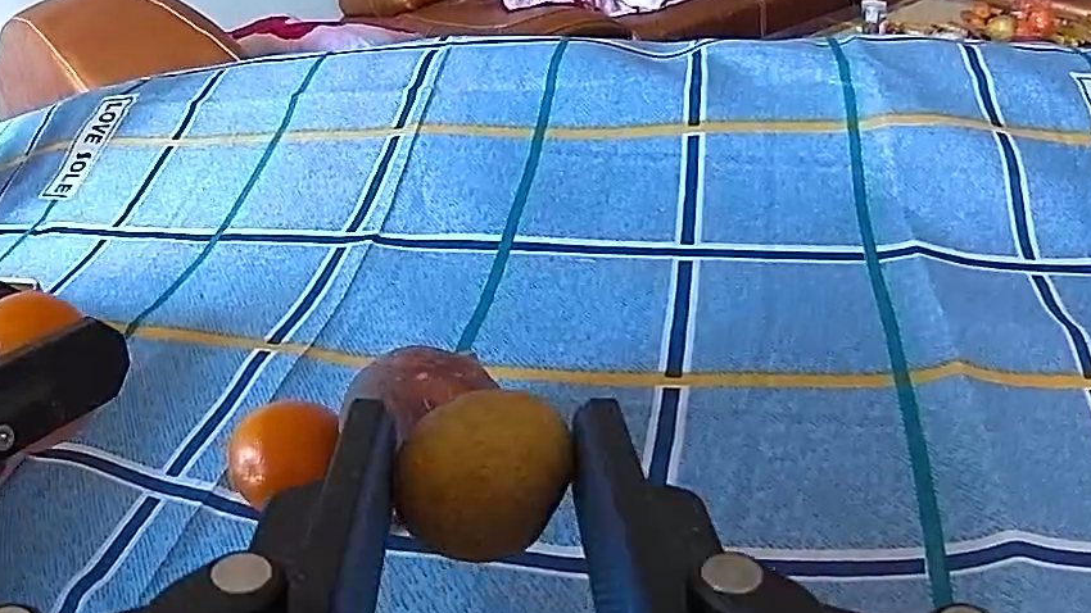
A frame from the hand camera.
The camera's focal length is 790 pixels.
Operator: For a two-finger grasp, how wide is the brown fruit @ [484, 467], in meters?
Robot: 0.024 meters.
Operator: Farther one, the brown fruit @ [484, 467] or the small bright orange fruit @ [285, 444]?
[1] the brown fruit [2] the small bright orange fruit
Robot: 2
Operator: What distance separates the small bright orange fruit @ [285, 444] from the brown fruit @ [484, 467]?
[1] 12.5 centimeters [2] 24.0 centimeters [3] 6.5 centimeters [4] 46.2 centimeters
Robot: 1
